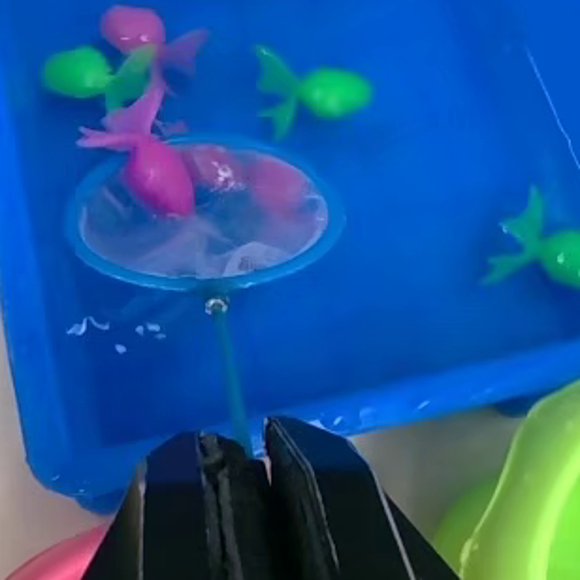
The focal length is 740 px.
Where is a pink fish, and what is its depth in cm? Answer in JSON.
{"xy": [130, 29], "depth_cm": 25.3}
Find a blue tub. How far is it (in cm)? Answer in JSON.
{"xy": [524, 59], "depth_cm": 26.0}
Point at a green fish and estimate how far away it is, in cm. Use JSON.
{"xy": [332, 95], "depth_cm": 24.7}
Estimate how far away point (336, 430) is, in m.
0.181
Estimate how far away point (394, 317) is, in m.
0.236
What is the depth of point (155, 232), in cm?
21.5
